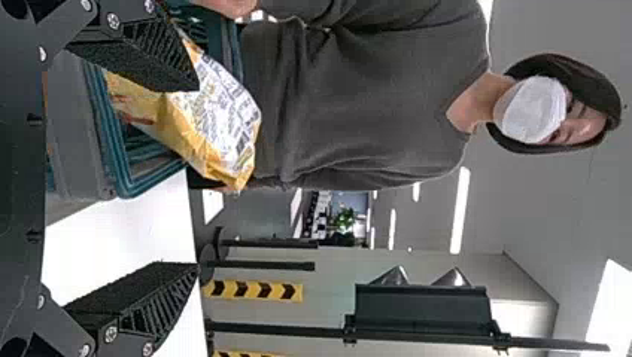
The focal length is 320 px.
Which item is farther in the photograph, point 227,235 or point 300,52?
point 227,235

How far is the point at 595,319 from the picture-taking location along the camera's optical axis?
2018 millimetres

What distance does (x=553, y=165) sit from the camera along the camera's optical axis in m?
2.470

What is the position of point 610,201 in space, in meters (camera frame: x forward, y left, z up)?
(1.951, -1.792, -0.150)

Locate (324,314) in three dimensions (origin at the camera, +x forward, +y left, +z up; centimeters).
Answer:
(254.8, -6.4, -109.1)

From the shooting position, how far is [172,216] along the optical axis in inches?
23.92

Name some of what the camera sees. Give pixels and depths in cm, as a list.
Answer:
- bag (224, 118): 33.5 cm

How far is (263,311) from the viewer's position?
2.596 m

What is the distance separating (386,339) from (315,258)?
1.460 meters

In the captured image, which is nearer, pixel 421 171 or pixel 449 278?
pixel 421 171

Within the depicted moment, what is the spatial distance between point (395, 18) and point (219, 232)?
261.4 cm

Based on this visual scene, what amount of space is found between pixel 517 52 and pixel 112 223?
3.587 metres

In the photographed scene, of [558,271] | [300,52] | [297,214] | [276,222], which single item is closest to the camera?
[300,52]

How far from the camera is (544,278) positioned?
2533mm

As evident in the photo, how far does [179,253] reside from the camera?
64.1cm

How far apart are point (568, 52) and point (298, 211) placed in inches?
264.45

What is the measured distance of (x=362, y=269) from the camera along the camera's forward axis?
2.856 meters

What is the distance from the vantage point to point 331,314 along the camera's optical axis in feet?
8.339
